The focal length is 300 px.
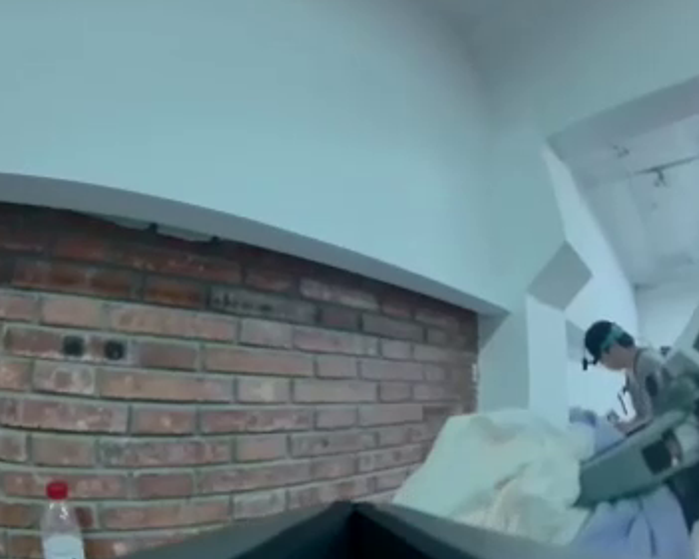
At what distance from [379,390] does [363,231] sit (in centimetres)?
39.5

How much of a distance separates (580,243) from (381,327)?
0.852 meters

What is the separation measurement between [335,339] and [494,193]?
2.861 ft

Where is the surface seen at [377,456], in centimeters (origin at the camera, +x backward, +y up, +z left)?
(-66.6, -44.4, -7.4)

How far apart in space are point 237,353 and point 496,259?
0.872 metres

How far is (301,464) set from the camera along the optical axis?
551 millimetres

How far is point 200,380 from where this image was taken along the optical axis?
49.7cm

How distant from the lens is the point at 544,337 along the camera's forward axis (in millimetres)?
975

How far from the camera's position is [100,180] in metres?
0.380

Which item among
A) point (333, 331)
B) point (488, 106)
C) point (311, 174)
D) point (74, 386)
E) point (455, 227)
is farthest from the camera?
point (488, 106)

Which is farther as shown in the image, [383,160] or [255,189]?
[383,160]

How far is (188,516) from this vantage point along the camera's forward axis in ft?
1.292

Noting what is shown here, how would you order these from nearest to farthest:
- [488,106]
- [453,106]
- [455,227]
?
[455,227], [453,106], [488,106]

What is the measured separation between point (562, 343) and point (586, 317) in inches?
29.01

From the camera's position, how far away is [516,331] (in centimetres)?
93.4

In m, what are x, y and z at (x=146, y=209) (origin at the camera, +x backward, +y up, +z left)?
(-0.452, 0.130, 0.331)

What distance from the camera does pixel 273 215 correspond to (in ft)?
1.749

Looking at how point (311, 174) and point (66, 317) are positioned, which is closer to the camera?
point (66, 317)

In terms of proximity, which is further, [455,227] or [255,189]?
[455,227]

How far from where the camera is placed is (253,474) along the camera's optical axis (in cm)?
49.1

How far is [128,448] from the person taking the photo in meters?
0.386

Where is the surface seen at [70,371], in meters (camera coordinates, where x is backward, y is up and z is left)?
(-0.376, -0.124, 0.469)

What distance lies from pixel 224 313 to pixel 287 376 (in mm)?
187
